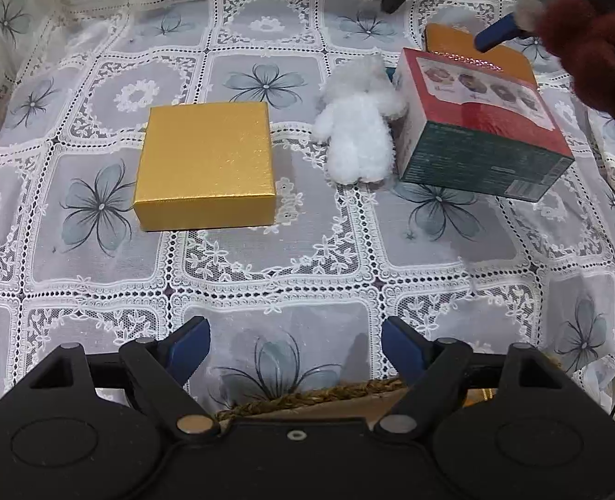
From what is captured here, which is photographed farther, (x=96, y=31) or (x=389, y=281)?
(x=96, y=31)

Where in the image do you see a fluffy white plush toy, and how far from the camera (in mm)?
(358, 135), 234 mm

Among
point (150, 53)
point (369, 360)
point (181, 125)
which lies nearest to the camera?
point (369, 360)

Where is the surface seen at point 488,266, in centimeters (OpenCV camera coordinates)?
(12.5, 1.2, 21.7)

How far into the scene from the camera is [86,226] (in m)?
0.20

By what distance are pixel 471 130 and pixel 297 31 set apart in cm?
25.6

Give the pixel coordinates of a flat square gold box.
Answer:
[206, 165]

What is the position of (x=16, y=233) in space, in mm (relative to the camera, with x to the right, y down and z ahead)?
(-219, -11, 192)

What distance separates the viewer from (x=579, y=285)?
218 mm

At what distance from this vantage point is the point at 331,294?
20.0 centimetres

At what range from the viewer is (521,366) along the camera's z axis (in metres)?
0.08

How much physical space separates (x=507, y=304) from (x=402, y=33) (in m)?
0.36

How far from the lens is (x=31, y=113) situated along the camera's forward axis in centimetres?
24.1

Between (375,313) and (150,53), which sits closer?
(375,313)

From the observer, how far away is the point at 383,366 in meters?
0.19

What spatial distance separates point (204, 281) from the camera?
0.654 ft

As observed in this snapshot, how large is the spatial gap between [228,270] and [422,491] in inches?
6.97

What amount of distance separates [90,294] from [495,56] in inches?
19.32

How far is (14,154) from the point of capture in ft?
0.71

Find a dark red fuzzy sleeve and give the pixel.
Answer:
(596, 56)
